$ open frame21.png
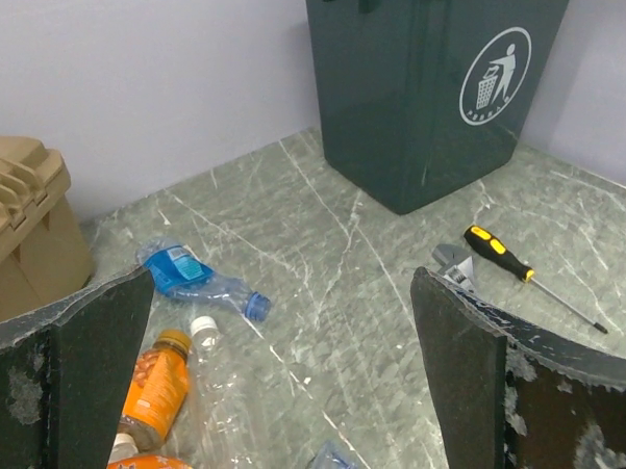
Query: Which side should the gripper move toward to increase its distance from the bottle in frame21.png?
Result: right
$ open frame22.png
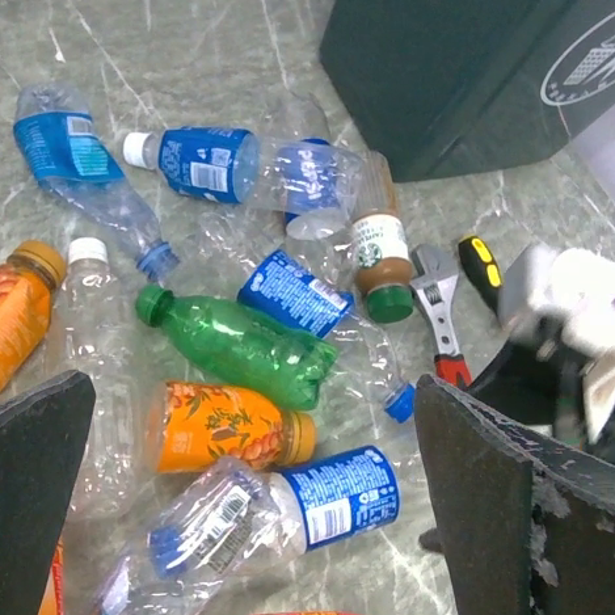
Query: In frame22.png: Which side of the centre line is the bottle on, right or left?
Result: left
